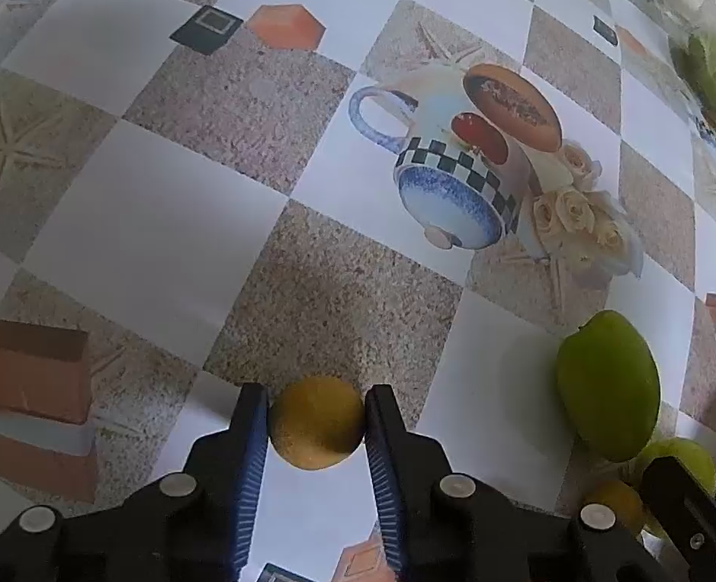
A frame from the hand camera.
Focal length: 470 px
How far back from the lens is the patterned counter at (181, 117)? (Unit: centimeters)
14.4 centimeters

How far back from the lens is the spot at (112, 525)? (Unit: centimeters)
6.5 centimeters

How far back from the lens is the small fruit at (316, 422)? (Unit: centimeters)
11.2 centimeters

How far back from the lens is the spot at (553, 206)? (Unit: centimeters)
18.0 centimeters

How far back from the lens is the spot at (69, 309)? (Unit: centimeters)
11.9 centimeters

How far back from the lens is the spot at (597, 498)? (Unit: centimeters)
14.1 centimeters

